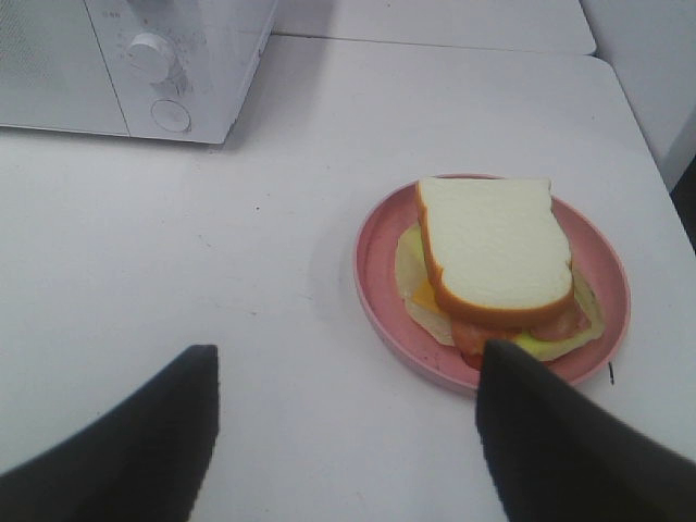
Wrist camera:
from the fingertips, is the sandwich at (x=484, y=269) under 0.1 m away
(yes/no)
no
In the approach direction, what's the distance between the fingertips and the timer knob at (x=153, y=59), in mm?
Roughly 365 mm ahead of the tips.
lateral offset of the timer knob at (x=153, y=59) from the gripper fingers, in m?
About 0.148 m to the left.
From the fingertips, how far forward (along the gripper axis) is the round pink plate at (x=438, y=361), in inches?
About 9.1 in, forward only.
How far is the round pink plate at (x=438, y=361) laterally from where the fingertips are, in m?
Close to 0.070 m to the right.
